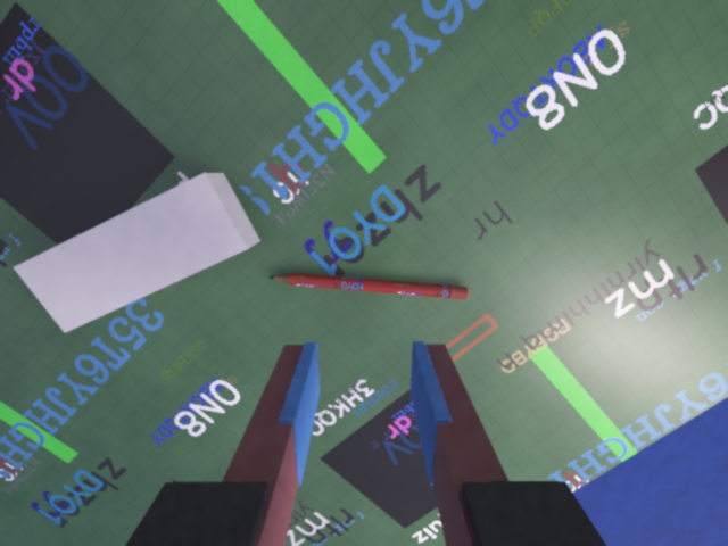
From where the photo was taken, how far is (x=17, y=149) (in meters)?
0.188

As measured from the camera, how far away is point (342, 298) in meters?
0.216

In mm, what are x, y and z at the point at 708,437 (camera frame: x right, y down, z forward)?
(1352, 646, 1277)

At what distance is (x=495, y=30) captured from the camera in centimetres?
17.3

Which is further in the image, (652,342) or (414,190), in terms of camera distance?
(652,342)

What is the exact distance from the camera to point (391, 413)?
242 millimetres

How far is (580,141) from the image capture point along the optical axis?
19.0cm

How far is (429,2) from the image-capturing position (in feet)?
0.556

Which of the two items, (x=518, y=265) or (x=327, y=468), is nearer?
(x=518, y=265)

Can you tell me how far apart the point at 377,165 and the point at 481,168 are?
0.204ft

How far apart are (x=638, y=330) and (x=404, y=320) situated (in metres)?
0.163

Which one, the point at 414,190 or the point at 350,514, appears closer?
the point at 414,190

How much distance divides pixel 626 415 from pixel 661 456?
5.188 feet

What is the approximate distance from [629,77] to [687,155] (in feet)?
0.196

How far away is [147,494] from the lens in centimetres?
26.2

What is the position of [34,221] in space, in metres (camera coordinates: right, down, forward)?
(-0.202, -0.032, 0.199)

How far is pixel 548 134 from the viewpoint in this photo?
18.8 centimetres

